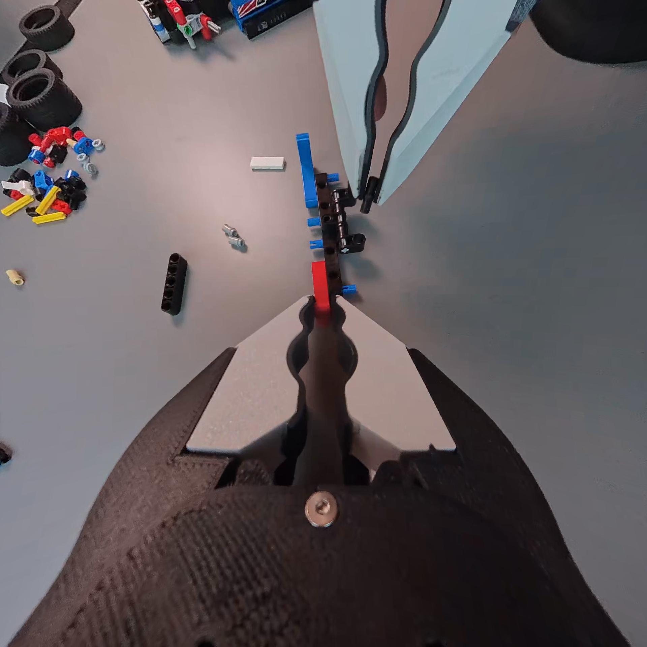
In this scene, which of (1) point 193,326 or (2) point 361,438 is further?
(1) point 193,326

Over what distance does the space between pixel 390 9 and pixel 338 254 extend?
238 mm

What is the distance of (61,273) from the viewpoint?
0.19 meters

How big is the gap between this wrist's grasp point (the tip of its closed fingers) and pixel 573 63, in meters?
0.24

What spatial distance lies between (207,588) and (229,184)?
0.21m

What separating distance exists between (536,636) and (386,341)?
7.2 centimetres

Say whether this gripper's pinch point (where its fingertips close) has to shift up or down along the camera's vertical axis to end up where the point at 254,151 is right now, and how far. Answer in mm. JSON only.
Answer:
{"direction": "up", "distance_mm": 112}

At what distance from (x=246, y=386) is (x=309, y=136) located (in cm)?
19.5

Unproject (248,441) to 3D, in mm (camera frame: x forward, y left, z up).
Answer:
(65, 18, -29)

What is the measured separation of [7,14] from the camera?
294 millimetres

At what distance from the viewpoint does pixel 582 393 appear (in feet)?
0.43

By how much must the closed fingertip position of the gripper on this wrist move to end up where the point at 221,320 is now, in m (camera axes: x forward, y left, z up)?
(0.011, 0.061, -0.013)

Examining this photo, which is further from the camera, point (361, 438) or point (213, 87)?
point (213, 87)

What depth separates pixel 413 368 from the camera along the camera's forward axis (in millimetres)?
88

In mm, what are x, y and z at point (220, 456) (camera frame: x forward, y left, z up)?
(63, 24, -31)

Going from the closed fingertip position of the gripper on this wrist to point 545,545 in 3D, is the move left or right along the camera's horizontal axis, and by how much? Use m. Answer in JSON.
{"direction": "right", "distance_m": 0.040}

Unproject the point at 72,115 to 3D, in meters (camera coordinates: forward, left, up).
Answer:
(0.227, 0.210, 0.174)

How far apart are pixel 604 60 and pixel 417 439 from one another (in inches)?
11.44

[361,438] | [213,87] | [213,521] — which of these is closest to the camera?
[213,521]

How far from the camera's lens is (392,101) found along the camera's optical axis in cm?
19.9

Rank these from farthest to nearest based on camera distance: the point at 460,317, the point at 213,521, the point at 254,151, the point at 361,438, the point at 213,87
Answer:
the point at 213,87
the point at 254,151
the point at 460,317
the point at 361,438
the point at 213,521

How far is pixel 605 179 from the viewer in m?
0.16

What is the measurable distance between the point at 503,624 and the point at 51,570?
0.20 metres

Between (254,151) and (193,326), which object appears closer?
(193,326)

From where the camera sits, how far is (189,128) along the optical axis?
21.4 cm

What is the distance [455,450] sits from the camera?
0.06m

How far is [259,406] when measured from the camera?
7.5 centimetres
